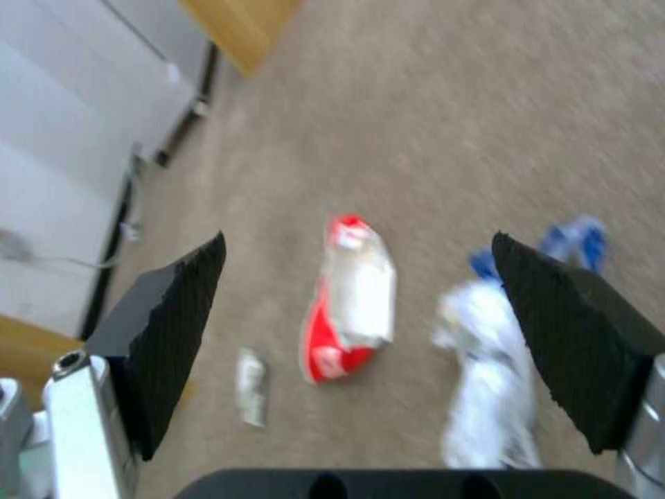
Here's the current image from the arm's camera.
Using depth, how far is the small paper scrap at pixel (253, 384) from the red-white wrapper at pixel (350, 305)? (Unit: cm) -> about 18.5 cm
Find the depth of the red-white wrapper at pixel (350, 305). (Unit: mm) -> about 365 mm
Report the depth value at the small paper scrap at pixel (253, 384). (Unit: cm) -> about 45.9 cm
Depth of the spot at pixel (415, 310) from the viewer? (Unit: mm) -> about 343 mm
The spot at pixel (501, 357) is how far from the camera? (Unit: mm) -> about 252 mm
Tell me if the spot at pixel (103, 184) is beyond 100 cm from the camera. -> yep
